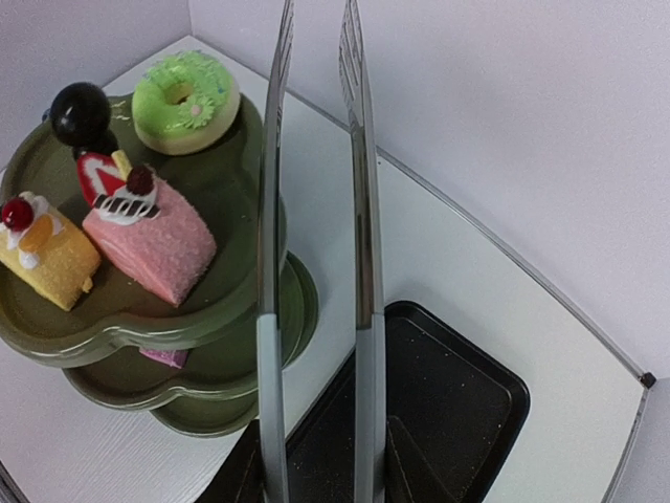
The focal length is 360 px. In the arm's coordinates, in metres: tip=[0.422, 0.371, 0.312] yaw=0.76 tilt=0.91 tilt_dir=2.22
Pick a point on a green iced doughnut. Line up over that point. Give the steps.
Green iced doughnut: pixel (186, 96)
Where the gripper would land: (285, 417)
Gap right in the image ≈ -0.074 m
Gap up in the image ≈ 0.166 m
Image right, in the arm's axes = (cos(yaw), sin(yaw)) = (cos(0.76), sin(0.76)) = (0.725, 0.689)
Image up, in the arm's axes = (-sin(yaw), cos(yaw)) = (-0.689, 0.725)
Move = gap right * image right + gap up * image up = -0.074 * (0.725, 0.689) + 0.166 * (-0.689, 0.725) = (-0.168, 0.069) m
Goal = tip + move = (0.422, 0.371) + (-0.168, 0.069) = (0.254, 0.440) m
Distance to move = sqrt((-0.168)^2 + 0.069^2) = 0.182 m
Already lined up (within 0.02 m)? 0.182 >= 0.02, so no
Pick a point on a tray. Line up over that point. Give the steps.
Tray: pixel (119, 314)
Where the gripper would land: (285, 417)
Gap right in the image ≈ -0.087 m
Gap up in the image ≈ 0.044 m
Image right, in the arm's axes = (cos(yaw), sin(yaw)) = (cos(0.76), sin(0.76)) = (0.725, 0.689)
Image up, in the arm's axes = (-sin(yaw), cos(yaw)) = (-0.689, 0.725)
Move = gap right * image right + gap up * image up = -0.087 * (0.725, 0.689) + 0.044 * (-0.689, 0.725) = (-0.093, -0.028) m
Goal = tip + move = (0.422, 0.371) + (-0.093, -0.028) = (0.329, 0.343) m
Distance to move = sqrt((-0.093)^2 + (-0.028)^2) = 0.097 m
Already lined up (within 0.02 m)? 0.097 >= 0.02, so no
